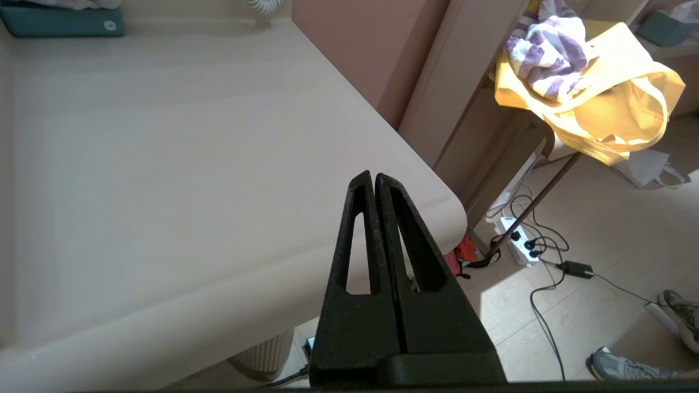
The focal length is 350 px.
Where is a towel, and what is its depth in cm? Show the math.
Pixel: (549, 51)
Endpoints: (518, 76), (584, 29)
Size in pixels = sqrt((584 - 518)^2 + (76 - 29)^2) = 81 px
True size: about 15.3 cm
Depth = focal length * true size / size in pixels = 350 * 15.3 / 81 = 66.1 cm
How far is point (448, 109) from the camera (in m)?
0.822
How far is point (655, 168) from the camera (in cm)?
193.3
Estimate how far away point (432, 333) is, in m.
0.071
